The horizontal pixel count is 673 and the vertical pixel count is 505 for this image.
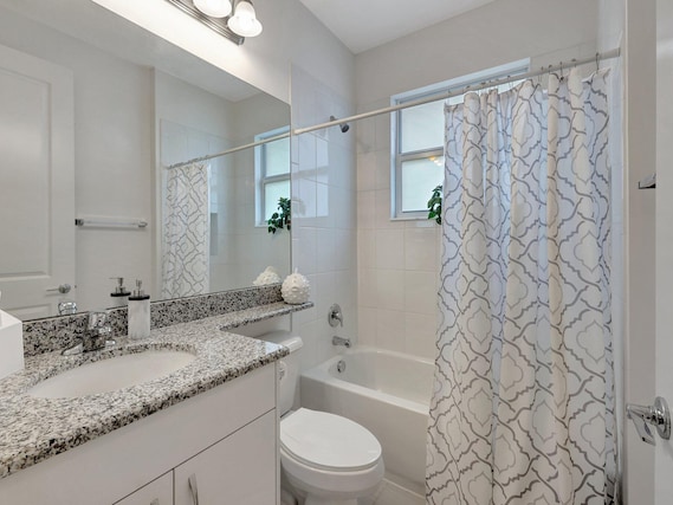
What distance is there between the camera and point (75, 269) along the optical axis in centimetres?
100

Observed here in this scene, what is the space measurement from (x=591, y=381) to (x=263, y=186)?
1.64 metres

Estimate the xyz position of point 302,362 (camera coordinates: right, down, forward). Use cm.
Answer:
(-21, 66, 200)

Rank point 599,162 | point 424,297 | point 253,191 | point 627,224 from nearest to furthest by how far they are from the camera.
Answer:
point 627,224
point 599,162
point 253,191
point 424,297

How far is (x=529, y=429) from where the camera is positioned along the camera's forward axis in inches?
52.4

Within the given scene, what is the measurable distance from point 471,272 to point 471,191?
358mm

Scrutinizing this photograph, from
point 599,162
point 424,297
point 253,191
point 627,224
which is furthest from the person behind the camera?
point 424,297

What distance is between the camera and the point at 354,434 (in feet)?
4.61

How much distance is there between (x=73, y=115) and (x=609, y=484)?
2273mm

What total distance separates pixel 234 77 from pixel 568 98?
143cm

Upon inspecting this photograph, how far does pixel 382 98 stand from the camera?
8.06ft

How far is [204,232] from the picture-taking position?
4.78 feet

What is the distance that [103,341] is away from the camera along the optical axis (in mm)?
959

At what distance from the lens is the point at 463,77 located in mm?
2171

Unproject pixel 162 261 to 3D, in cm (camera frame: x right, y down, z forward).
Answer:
(-66, 4, 123)

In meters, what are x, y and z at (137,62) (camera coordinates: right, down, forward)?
(-0.72, -0.69, 1.17)

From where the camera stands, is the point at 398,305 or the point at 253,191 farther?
the point at 398,305

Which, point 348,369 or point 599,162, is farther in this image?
point 348,369

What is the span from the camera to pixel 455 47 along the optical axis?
2.16m

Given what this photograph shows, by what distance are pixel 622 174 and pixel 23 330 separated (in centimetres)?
187

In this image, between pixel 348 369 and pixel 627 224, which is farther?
pixel 348 369

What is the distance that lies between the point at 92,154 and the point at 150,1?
2.13 feet

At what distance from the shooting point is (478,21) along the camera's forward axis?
6.84ft
